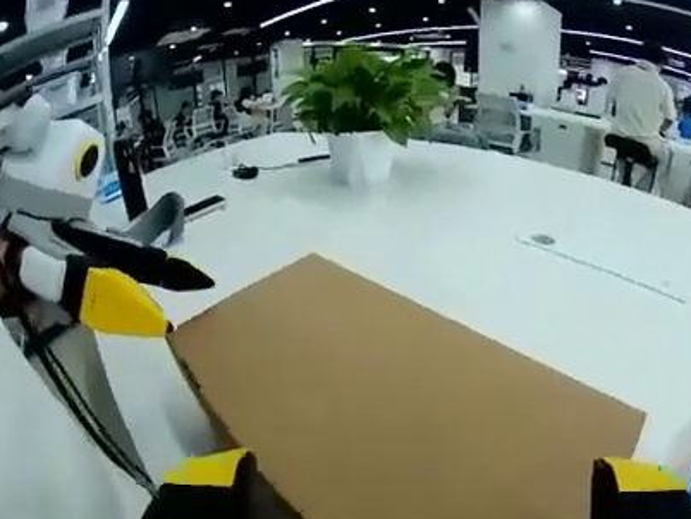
The point at (501, 170) is how far from the camera?
[A] 26cm
[B] 169cm
[C] 48cm
[D] 90cm
Answer: [D]
What depth does the camera see the point at (184, 480) at?
[A] 26cm
[B] 12cm
[C] 18cm
[D] 8cm
Answer: [D]
Would you say the point at (595, 250) is behind the point at (220, 122), depth-wise, from the camera's view?
[A] No
[B] Yes
Answer: [A]
Any idea how far the point at (585, 126) is from the point at (220, 122)?
[A] 509cm
[B] 313cm
Answer: [A]
From where this photo was taken, how far away is the point at (299, 492)?
[A] 14cm
[B] 4cm
[C] 2cm
[D] 7cm
Answer: [A]
Pick the farther one: the point at (585, 126) or the point at (621, 442).
[A] the point at (621, 442)
[B] the point at (585, 126)
Answer: [B]
